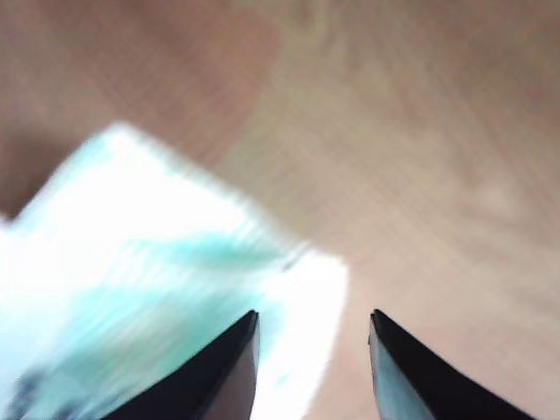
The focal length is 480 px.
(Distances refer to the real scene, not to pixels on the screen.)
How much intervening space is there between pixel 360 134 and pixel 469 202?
2.16 inches

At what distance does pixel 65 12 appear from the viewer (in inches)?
9.48

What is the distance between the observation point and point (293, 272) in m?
0.198

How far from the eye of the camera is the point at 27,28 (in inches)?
9.42

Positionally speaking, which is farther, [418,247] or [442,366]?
[418,247]

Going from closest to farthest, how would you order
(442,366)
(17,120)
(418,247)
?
(442,366) < (418,247) < (17,120)

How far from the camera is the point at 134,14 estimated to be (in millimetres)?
238

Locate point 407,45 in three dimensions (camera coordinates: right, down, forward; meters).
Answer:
(0.059, -0.076, 0.226)

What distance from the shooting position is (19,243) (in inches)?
7.77

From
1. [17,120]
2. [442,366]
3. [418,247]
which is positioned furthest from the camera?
[17,120]

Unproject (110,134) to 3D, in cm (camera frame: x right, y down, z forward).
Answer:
(-7.4, -3.3, 22.0)

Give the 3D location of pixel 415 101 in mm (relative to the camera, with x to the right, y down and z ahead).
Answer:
(61, -49, 217)

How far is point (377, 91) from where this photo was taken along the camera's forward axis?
0.721 feet

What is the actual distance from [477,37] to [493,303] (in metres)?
0.123

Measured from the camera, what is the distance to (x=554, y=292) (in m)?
0.189

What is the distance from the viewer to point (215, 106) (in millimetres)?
222

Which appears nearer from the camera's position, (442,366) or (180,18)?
(442,366)

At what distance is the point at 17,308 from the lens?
188 millimetres

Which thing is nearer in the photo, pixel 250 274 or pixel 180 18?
pixel 250 274

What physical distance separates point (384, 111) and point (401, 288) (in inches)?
3.13

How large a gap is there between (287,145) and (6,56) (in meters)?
0.138

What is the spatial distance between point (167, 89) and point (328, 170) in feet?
0.270

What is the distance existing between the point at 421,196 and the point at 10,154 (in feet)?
0.587
